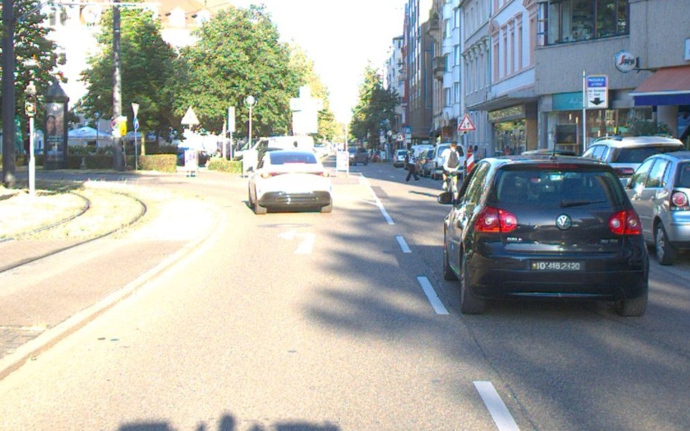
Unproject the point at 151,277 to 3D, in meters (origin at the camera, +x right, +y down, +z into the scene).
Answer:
(-2.27, 0.69, 13.02)

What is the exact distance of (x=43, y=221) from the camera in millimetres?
22763

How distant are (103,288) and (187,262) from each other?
3.42 m

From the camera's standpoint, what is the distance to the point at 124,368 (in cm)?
790

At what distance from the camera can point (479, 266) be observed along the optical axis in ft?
32.6

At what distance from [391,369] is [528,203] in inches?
98.7

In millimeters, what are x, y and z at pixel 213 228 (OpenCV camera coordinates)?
(-2488, 228, 21001)

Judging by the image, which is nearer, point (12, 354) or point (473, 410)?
point (473, 410)

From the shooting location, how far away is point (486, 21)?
6915 cm

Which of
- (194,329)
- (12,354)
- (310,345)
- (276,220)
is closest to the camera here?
(12,354)

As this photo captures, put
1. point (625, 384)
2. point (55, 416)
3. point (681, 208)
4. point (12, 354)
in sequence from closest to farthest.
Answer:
point (55, 416) < point (625, 384) < point (12, 354) < point (681, 208)

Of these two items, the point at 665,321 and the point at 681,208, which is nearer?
the point at 665,321

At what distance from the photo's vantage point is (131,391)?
7111 millimetres

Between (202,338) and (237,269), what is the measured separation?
5276mm

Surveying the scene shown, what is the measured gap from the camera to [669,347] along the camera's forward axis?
8843 mm

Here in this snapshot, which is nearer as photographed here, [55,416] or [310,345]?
[55,416]

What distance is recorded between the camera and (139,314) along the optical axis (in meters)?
10.5

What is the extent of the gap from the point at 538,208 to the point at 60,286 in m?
5.46

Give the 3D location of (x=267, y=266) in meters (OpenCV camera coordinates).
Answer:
(-1.03, 0.63, 14.76)

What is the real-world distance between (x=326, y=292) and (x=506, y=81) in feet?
166

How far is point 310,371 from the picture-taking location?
7.79m

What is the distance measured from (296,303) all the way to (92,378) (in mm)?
3836

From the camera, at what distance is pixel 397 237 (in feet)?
62.6
